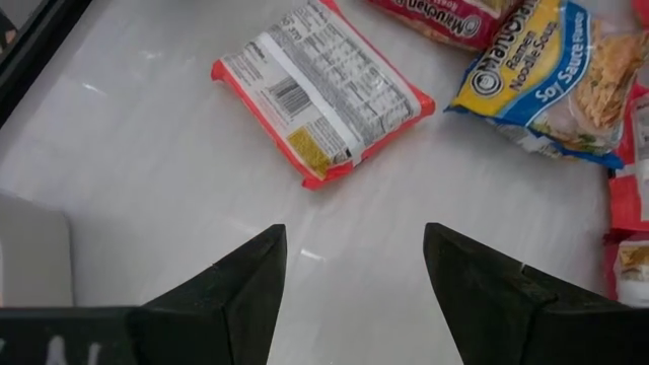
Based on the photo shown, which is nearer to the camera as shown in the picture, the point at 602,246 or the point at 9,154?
the point at 602,246

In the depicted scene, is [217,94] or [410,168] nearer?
[410,168]

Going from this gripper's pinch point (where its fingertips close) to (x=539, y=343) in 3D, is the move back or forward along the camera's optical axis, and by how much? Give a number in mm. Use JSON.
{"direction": "back", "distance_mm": 53}

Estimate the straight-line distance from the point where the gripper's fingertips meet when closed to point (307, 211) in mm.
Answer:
135

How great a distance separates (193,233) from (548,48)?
29.3 cm

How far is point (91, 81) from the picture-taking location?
0.911 feet

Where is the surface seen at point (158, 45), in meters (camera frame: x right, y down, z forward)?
(-0.148, -0.123, 0.285)

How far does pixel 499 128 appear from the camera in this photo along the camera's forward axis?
0.775 ft

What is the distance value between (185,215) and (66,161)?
111 millimetres

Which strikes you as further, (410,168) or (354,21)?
(354,21)

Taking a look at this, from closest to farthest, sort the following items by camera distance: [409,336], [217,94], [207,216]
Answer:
[409,336]
[207,216]
[217,94]

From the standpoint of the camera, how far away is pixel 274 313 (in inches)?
3.58

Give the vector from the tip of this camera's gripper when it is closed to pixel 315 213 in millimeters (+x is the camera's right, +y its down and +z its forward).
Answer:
(-19, 2, 132)

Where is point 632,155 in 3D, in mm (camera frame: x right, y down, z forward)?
(206, -20, 220)

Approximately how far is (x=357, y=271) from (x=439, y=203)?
78 mm

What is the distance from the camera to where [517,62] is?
0.236m

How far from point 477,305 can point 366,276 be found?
0.157 m

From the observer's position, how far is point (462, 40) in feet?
0.830

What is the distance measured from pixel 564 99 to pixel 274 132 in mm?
202

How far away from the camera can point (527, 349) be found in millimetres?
60

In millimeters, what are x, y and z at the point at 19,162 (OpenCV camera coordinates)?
(-247, -18, 260)

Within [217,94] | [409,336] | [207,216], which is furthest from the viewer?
[217,94]

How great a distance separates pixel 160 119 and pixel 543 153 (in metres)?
0.294

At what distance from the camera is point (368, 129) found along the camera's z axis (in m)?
0.222

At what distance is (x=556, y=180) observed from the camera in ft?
0.790

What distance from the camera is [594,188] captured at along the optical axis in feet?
0.781

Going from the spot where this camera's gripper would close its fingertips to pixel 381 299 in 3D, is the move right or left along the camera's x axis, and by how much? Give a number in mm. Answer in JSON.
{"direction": "right", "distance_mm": 27}
